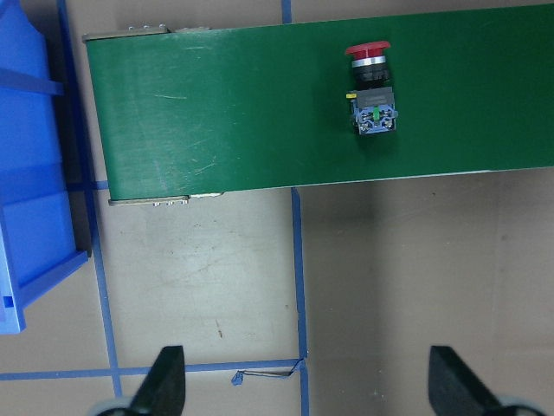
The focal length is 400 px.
<question>Checking: how far is pixel [481, 79] from my camera right now? (Unit: mm) A rough figure will do. Just the number.</question>
<answer>378</answer>
<question>Need to know the nearer one: pixel [151, 350] or pixel [86, 29].</question>
<answer>pixel [86, 29]</answer>
<question>Compute the depth of pixel [421, 146] in camera coordinates. (Unit: mm) A rough figure will do. Just the number.</question>
<answer>388</answer>
<question>Depth to pixel [504, 282], please. (Unit: mm) A rough figure will do. Just the number.</question>
<answer>488</answer>
<question>What's the camera depth reading for pixel [238, 375]? (Unit: mm) A rough figure will do. Just the number.</question>
<answer>507</answer>
